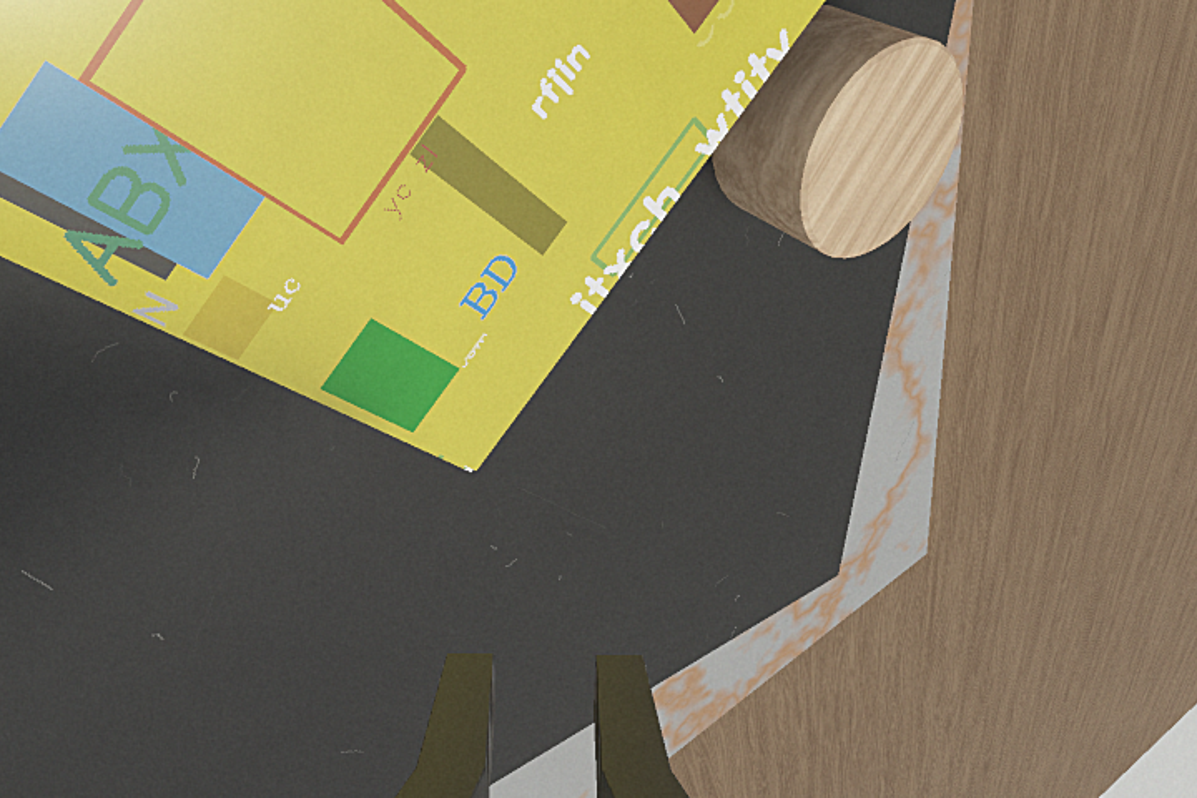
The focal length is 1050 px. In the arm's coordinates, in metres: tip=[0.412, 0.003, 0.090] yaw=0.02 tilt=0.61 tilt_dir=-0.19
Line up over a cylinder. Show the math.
Cylinder: pixel (845, 133)
Spot straight below the gripper: (279, 359)
Error right in the image ≈ 0.122 m
Error up in the image ≈ 0.033 m
Image right, in the arm's axes = (cos(yaw), sin(yaw)) = (cos(0.02), sin(0.02)) = (1.000, 0.020)
Image up, in the arm's axes = (-sin(yaw), cos(yaw)) = (-0.020, 1.000)
Move = error right × image right + error up × image up = 0.122 × (1.000, 0.020) + 0.033 × (-0.020, 1.000) = (0.121, 0.035) m
Target = tip + move = (0.412, 0.003) + (0.121, 0.035) = (0.533, 0.038) m
Distance to move = √(0.121² + 0.035²) = 0.126 m
Lined up already (within 0.02 m)? 0.126 ≥ 0.02, so no
